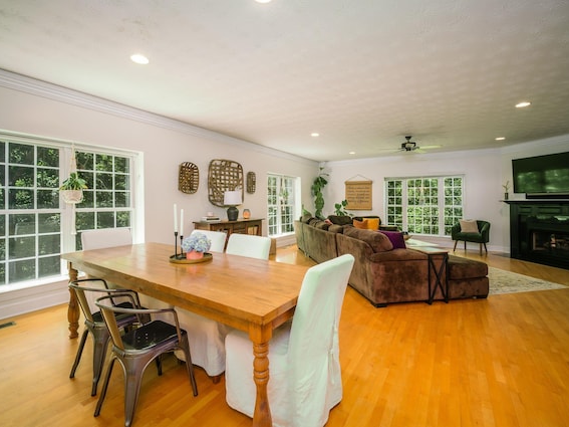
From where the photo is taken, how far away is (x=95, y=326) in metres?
1.77

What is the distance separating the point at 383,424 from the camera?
1469mm

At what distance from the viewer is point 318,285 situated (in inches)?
48.7

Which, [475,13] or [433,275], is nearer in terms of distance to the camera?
[475,13]

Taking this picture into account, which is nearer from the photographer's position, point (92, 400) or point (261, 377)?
point (261, 377)

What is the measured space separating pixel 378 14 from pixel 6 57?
324 cm

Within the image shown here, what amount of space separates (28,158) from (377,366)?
4150mm

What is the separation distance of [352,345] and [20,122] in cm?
402

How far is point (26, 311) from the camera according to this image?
3.02 metres

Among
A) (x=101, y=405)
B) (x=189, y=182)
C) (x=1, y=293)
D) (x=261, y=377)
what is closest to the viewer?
(x=261, y=377)

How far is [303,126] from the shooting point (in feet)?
14.8

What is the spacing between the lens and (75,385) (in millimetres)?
1864

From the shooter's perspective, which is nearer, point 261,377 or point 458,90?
point 261,377

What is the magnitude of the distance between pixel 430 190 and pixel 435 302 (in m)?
4.66

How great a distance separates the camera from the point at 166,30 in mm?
2049

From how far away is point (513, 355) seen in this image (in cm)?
210

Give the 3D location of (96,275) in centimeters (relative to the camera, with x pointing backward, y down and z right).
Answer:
(-210, 48, -144)

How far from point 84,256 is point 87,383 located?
0.99 m

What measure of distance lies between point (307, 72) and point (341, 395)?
274 centimetres

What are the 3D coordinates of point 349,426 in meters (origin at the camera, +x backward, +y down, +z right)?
(-1.46, 1.17, 0.36)

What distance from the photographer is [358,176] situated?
311 inches

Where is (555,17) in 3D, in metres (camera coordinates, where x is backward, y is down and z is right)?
(-1.80, -1.37, 1.90)

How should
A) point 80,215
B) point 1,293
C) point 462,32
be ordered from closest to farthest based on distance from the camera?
point 462,32 < point 1,293 < point 80,215
